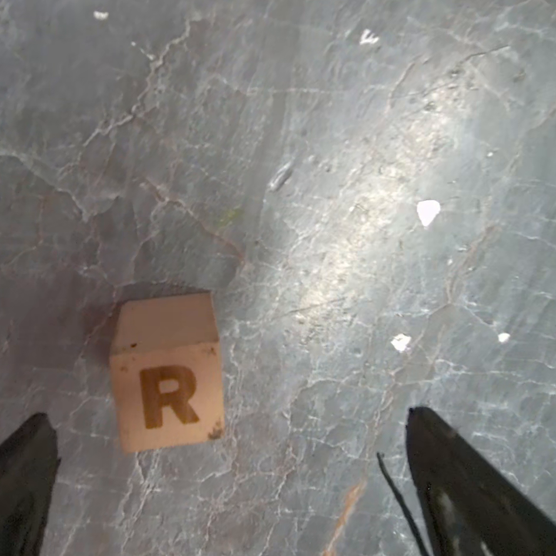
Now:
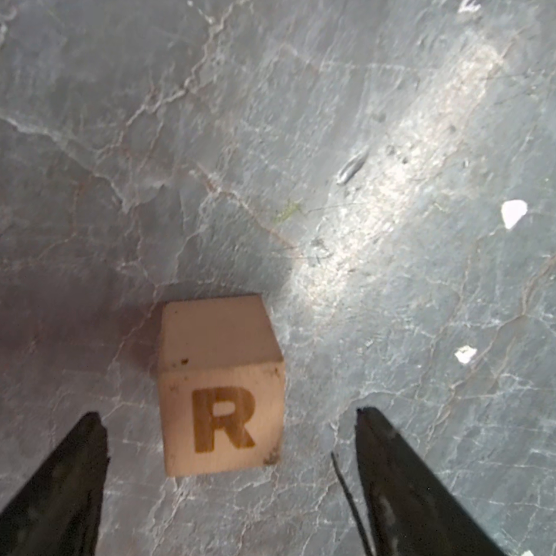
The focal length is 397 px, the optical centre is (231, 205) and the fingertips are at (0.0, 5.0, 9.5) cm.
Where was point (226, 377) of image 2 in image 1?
[169, 357]
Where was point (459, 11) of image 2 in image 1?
[360, 43]
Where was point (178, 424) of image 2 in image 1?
[129, 401]
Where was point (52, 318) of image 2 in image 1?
[22, 319]
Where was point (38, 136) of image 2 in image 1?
[7, 158]
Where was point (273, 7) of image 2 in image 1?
[203, 45]
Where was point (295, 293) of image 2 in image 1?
[241, 290]
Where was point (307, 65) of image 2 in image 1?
[236, 91]
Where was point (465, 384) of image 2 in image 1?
[404, 371]
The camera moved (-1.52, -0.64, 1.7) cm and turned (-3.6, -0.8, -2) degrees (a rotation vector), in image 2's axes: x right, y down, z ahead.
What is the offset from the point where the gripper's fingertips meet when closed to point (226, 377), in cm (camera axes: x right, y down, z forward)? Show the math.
Match in image 1: (169, 357)
Lens distortion: small
With the camera's turn undone = (169, 357) rotated by (3.6, 0.8, 2) degrees = (171, 327)
Parallax in x = 171 - 226 = -55 px
Pixels from centre = 171 - 231 = -60 px
Depth = (focal length * move right - pixels from centre * move ahead) / parallax = (397 * (-1.52) - (-60) * 1.7) / (-55) = (-603.44 - (-102)) / (-55) = -501.44 / (-55) = 9.1 cm
Right of the camera ~ -0.1 cm
Down from the camera ~ 3.7 cm
From the fingertips = (right, down, depth) - fingertips = (-0.1, 3.7, 9.1) - (0.0, 5.0, 9.5) = (-0.1, -1.3, -0.4) cm
Would closing now pinch that exact spot? maybe
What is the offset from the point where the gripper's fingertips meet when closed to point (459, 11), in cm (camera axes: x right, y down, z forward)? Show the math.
Match in image 1: (360, 43)
Lens distortion: small
With the camera's turn undone = (360, 43) rotated by (3.6, 0.8, 2) degrees = (376, 17)
Parallax in x = 376 - 459 = -83 px
Pixels from centre = 376 - 231 = 145 px
Depth = (focal length * move right - pixels from centre * move ahead) / parallax = (397 * (-1.52) - 145 * 1.7) / (-83) = (-603.44 - 246.5) / (-83) = -849.94 / (-83) = 10.2 cm
Right of the camera ~ 5.9 cm
Down from the camera ~ -4.7 cm
From the fingertips = (right, down, depth) - fingertips = (5.9, -4.7, 10.2) - (0.0, 5.0, 9.5) = (5.9, -9.7, 0.7) cm
Would closing now pinch that exact spot? no
